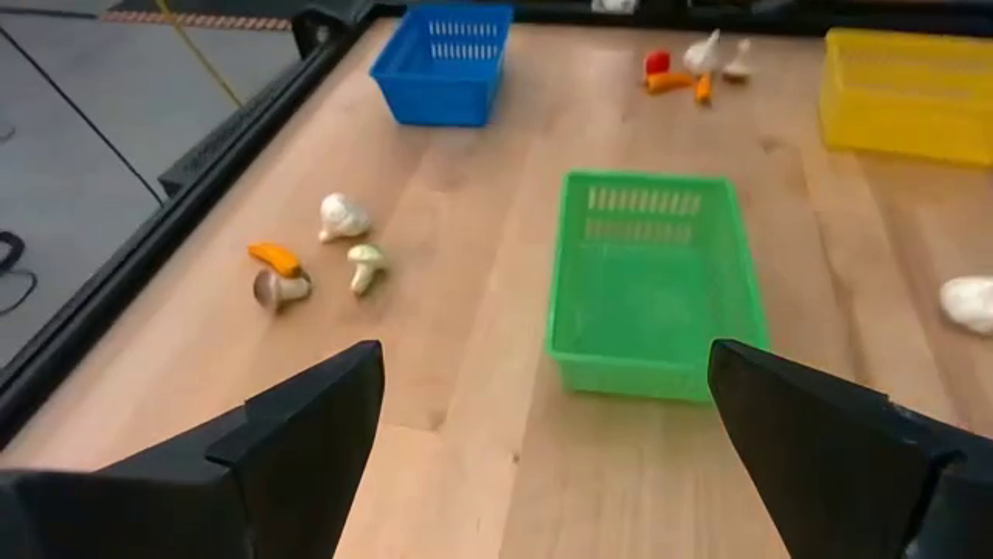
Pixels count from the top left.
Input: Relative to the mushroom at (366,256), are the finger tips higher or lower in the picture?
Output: Lower.
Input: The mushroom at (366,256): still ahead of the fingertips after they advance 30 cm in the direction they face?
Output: No.
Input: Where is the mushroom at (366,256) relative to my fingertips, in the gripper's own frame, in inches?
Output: 4.1 in left, then 1.8 in down, then 9.4 in forward.
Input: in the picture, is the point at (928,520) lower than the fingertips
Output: Yes.
